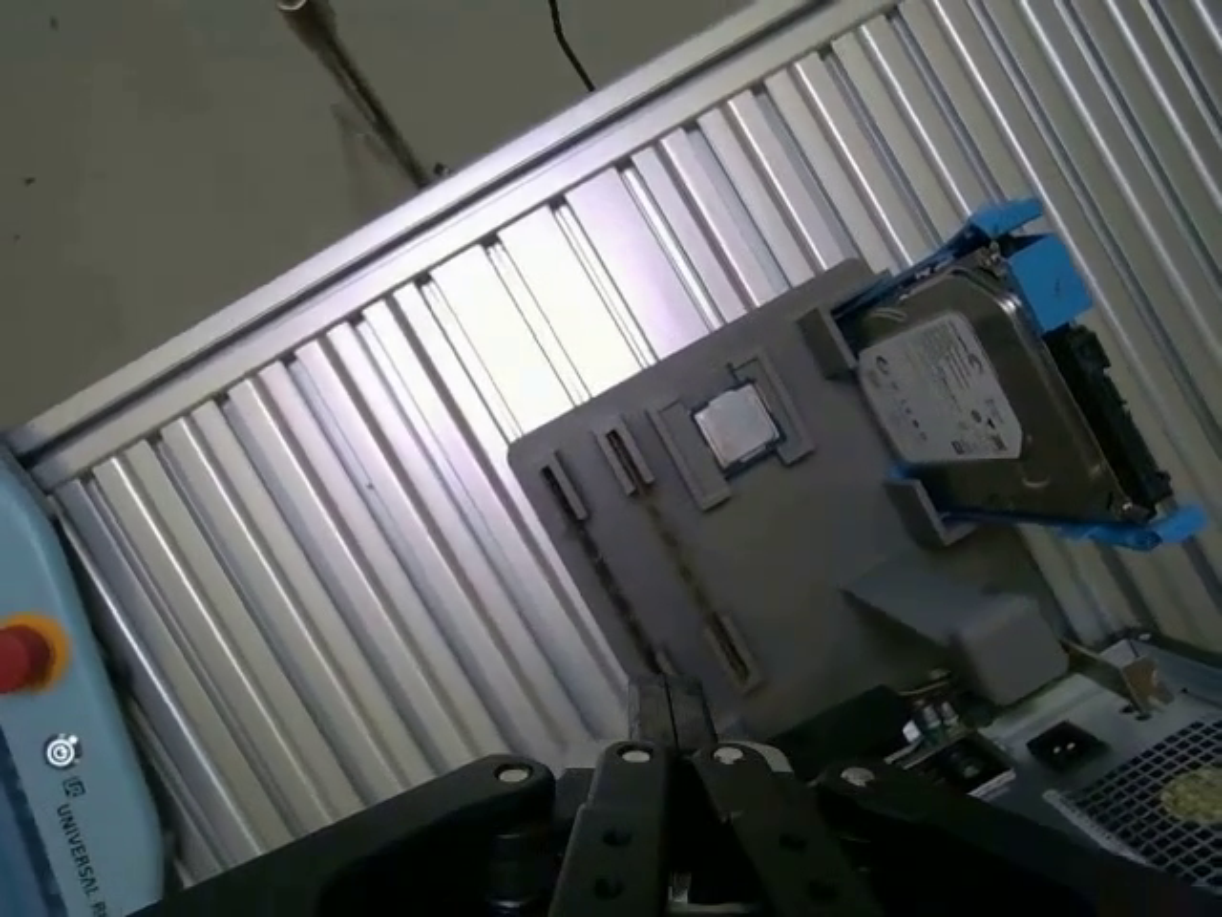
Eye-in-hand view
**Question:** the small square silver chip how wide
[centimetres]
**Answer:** Around 3.2 cm

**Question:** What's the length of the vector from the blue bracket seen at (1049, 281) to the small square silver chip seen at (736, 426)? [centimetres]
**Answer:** Around 16.2 cm

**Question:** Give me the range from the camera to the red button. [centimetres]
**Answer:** Around 33.2 cm

